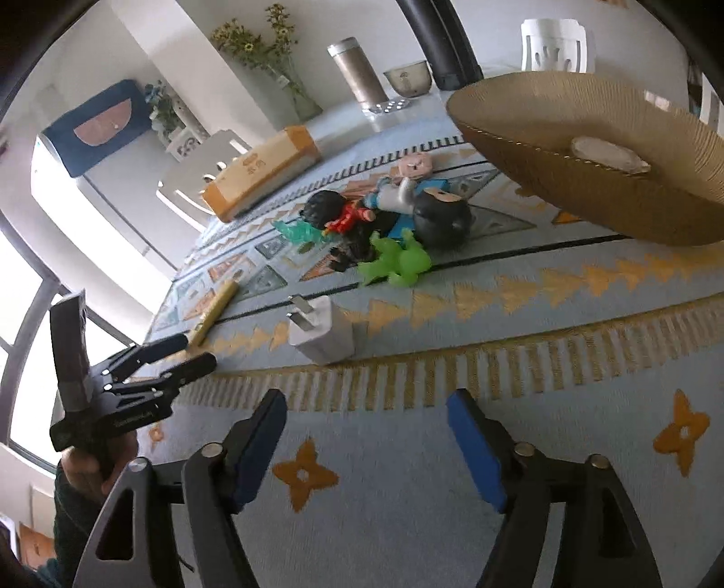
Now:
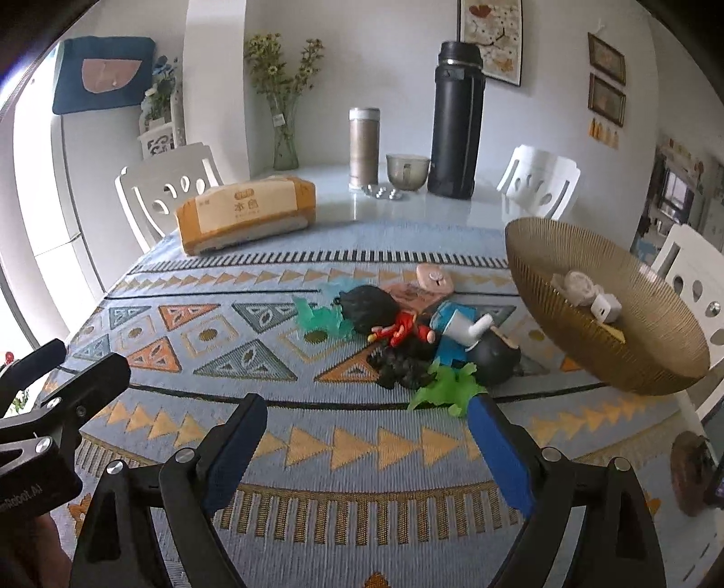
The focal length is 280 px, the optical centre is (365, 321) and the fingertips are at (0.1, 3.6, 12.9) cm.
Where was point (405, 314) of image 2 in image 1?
[349, 203]
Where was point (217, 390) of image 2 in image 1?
[238, 311]
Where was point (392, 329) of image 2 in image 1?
[340, 219]
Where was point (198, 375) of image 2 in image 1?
[229, 305]
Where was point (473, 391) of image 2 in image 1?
[418, 257]
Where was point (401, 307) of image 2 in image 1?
[349, 199]
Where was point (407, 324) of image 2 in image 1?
[351, 211]
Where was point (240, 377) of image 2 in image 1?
[253, 296]
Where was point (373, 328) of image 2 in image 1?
[326, 224]
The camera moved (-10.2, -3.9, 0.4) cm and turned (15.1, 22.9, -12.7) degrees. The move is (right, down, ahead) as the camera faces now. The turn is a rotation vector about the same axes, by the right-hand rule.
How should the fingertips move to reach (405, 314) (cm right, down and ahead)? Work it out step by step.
Same point in image 1: (349, 203)
Lens distortion: small
With the camera's turn undone = (349, 203) rotated by (-15.1, -22.9, 12.7) degrees = (254, 263)
Shift in x = 254 − 405 = -151 px
Pixels from centre = 254 − 365 = -111 px
Depth = (focal length × move right − pixels from centre × move ahead) ÷ shift = (280 × (-10.2) − (-111) × 0.4) ÷ (-151) = (-2856 − (-44.4)) ÷ (-151) = -2811.6 ÷ (-151) = 18.6 cm
Right of the camera = (x − centre x) × depth ÷ focal length = (405 − 365) × 18.6 ÷ 280 = 2.7 cm
Down from the camera = (y − centre y) × depth ÷ focal length = (314 − 321) × 18.6 ÷ 280 = -0.5 cm
From the fingertips = (right, down, depth) − fingertips = (2.7, -0.5, 18.6) − (0.1, 3.6, 12.9) = (2.6, -4.1, 5.7) cm
Is that point where the fingertips would close? no
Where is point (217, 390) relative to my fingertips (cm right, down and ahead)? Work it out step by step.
Same point in image 1: (238, 311)
Lens distortion: significant, but it mostly cancels in the depth
With the camera's turn undone = (238, 311) rotated by (-15.1, -22.9, 12.7) degrees = (57, 342)
Shift in x = 57 − 217 = -160 px
Pixels from centre = 57 − 365 = -308 px
Depth = (focal length × move right − pixels from centre × move ahead) ÷ shift = (280 × (-10.2) − (-308) × 0.4) ÷ (-160) = (-2856 − (-123.2)) ÷ (-160) = -2732.8 ÷ (-160) = 17.1 cm
Right of the camera ≈ -10.3 cm
Down from the camera ≈ 4.8 cm
From the fingertips = (right, down, depth) − fingertips = (-10.3, 4.8, 17.1) − (0.1, 3.6, 12.9) = (-10.4, 1.2, 4.2) cm
Is that point where the fingertips would close? no
